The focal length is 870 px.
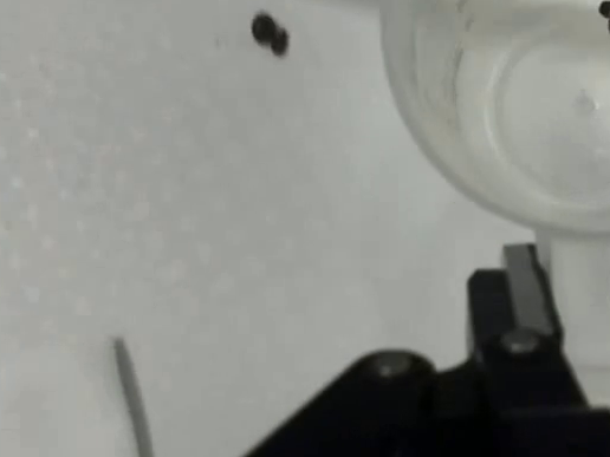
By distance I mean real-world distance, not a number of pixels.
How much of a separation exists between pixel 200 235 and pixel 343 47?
7.9 cm

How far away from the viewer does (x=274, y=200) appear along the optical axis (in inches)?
11.34

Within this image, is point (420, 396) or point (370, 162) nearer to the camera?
point (420, 396)

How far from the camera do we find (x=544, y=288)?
146mm

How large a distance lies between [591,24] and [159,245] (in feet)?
0.56

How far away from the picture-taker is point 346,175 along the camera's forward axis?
0.937 ft

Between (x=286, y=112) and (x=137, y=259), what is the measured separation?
0.222 ft

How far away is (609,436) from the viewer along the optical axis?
0.320 ft

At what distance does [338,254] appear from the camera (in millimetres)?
282

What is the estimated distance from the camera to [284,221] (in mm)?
286

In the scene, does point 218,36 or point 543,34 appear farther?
point 218,36

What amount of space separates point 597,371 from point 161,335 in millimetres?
166

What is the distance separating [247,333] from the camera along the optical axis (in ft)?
0.93

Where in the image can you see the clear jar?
(590, 169)

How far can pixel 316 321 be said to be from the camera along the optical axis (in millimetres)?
279

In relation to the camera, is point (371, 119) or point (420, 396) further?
point (371, 119)

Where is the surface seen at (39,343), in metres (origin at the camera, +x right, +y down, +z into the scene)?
(-0.083, 0.036, 0.293)

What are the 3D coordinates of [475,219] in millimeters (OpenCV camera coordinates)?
(55, -3, 277)
